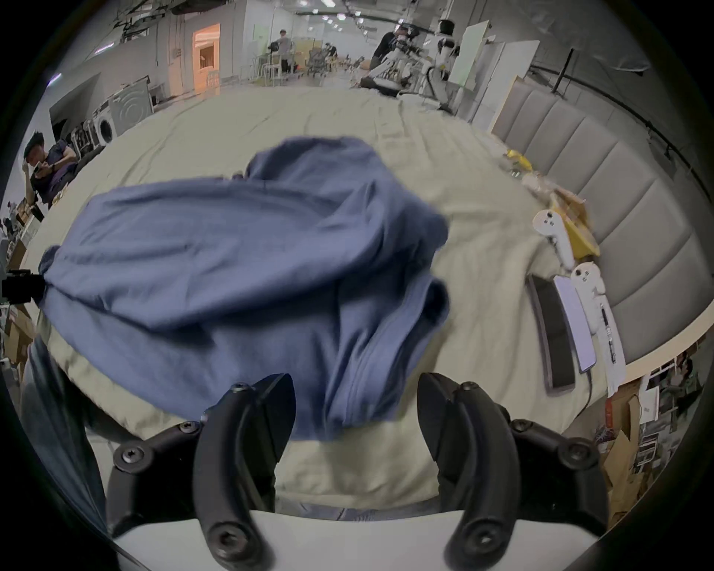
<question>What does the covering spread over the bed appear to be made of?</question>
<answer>Woven fabric</answer>
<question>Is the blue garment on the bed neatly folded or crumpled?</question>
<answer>The blue garment is crumpled.</answer>
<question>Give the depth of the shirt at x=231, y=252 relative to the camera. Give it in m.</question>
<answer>0.217 m</answer>
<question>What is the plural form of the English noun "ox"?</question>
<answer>Oxen</answer>
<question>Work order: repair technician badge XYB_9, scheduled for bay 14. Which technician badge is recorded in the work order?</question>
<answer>The recorded technician badge is XYB_9.</answer>
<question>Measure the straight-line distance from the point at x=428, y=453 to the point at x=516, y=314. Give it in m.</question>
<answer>0.175 m</answer>
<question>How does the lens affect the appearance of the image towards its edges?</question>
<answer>Fisheye distortion with dark corners</answer>
